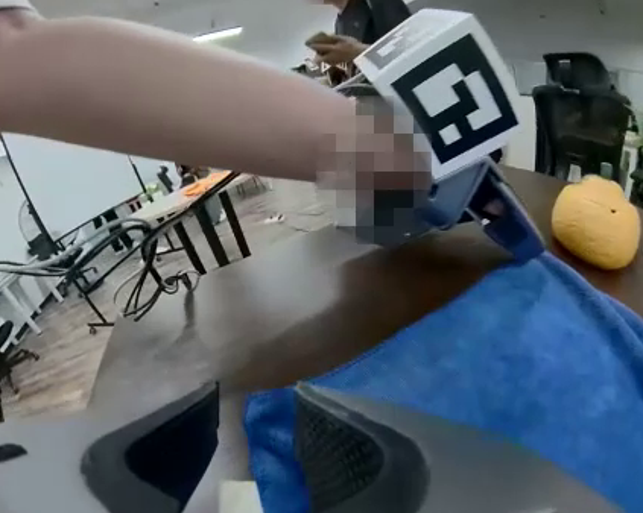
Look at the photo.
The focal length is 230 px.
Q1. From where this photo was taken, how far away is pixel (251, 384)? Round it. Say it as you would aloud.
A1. thirteen centimetres

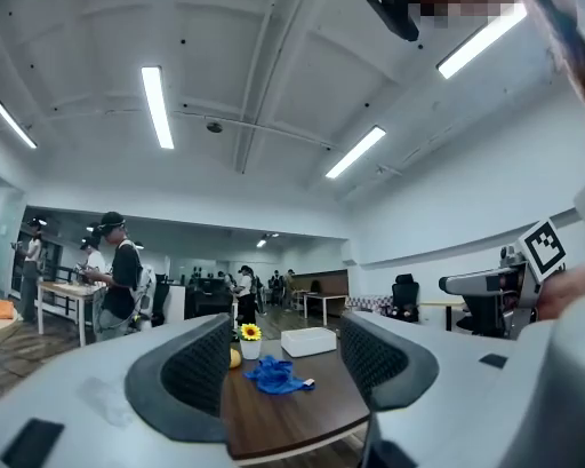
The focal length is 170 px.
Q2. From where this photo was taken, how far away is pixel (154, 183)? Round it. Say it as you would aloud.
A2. two hundred sixty-six centimetres

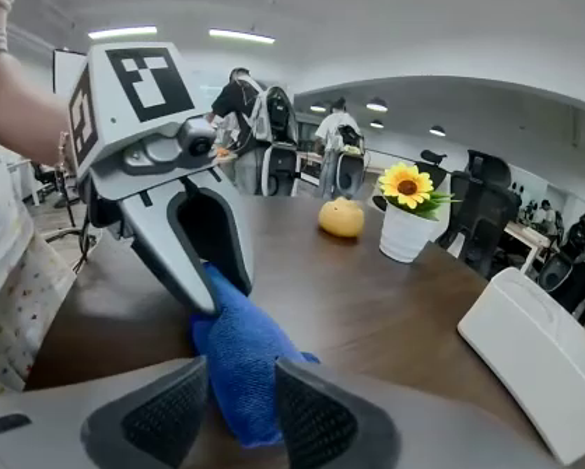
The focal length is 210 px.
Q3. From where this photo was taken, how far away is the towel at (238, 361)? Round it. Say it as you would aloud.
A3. ten centimetres

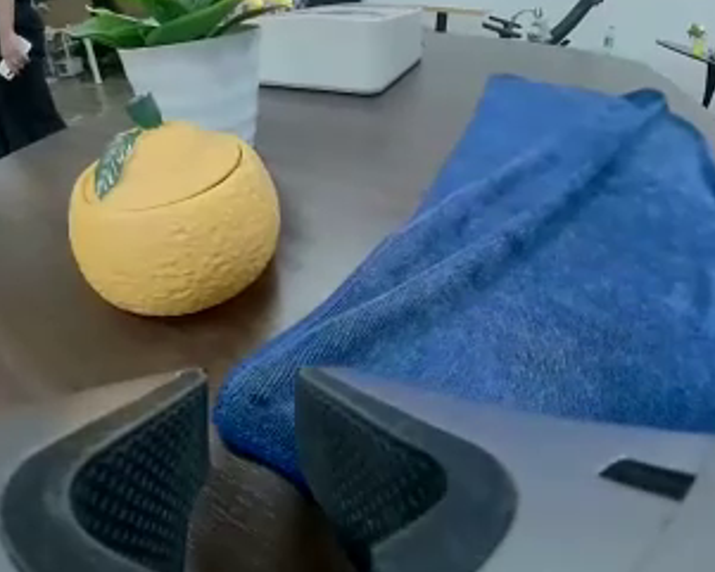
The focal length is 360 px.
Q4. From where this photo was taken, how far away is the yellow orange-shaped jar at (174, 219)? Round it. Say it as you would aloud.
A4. eleven centimetres

